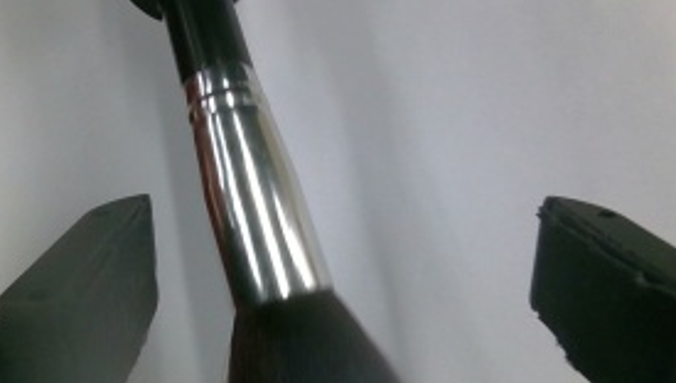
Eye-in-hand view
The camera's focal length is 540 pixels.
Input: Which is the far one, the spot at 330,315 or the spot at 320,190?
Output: The spot at 320,190.
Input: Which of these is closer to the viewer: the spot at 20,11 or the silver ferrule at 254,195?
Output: The silver ferrule at 254,195.
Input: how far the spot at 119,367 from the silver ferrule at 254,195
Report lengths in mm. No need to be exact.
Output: 39 mm.
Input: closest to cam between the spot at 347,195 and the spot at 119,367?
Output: The spot at 119,367.
